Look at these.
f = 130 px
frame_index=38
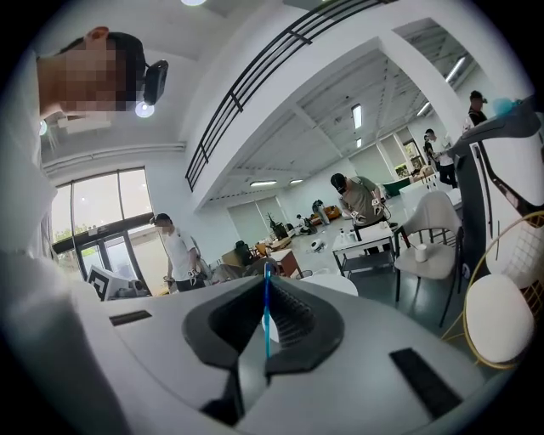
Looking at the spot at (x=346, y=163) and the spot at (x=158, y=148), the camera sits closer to the spot at (x=158, y=148).
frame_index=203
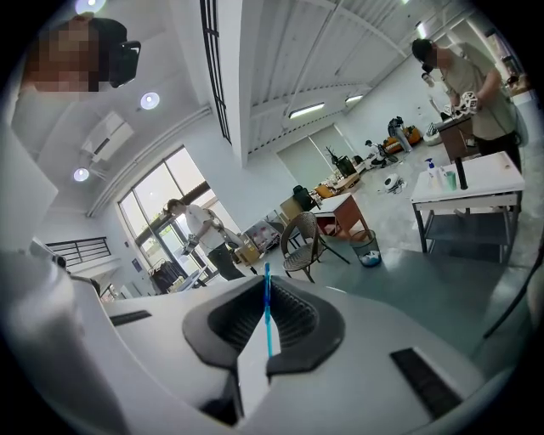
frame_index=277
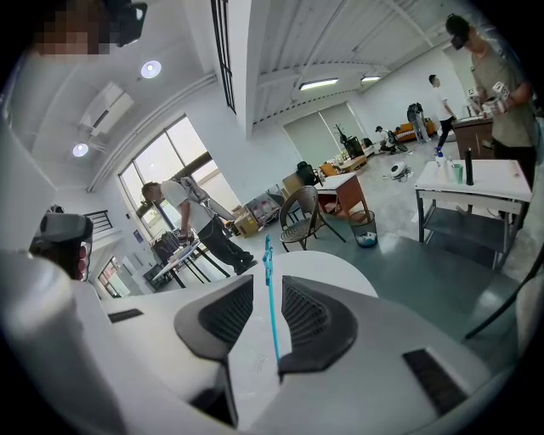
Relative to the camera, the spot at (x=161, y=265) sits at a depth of 3.40 m.
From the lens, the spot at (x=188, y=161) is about 3.59 m away.
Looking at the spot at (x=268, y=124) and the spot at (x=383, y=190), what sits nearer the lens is the spot at (x=383, y=190).
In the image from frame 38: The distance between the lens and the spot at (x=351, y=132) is 3.35 m.
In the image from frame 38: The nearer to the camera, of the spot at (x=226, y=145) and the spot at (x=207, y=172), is the spot at (x=226, y=145).
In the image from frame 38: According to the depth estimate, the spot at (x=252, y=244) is 5.18 m from the camera.
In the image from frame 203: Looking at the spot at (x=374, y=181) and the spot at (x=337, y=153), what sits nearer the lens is the spot at (x=374, y=181).
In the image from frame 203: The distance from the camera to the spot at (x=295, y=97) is 2.08 m.
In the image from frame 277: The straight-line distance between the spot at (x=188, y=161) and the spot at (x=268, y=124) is 2.81 m.
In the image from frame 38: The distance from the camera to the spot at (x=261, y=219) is 5.97 m.
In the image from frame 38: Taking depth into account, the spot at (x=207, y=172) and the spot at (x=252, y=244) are 3.41 m apart.
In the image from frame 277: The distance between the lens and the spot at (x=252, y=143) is 3.64 m.
